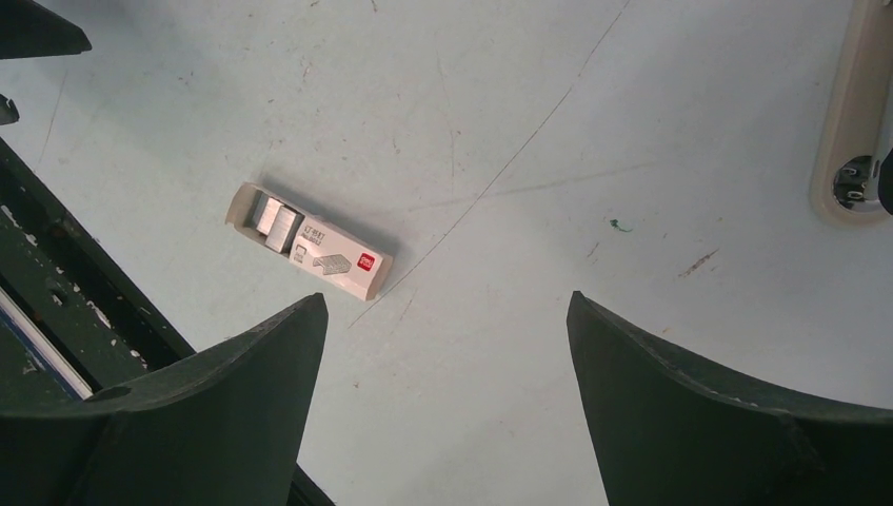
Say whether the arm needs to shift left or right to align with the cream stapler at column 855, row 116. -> right
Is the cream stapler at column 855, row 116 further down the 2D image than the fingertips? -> no
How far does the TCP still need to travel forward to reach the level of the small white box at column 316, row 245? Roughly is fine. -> 9 centimeters
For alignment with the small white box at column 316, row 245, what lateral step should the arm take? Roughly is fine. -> 7 centimeters to the left
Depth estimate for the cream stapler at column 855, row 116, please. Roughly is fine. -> 22 centimeters
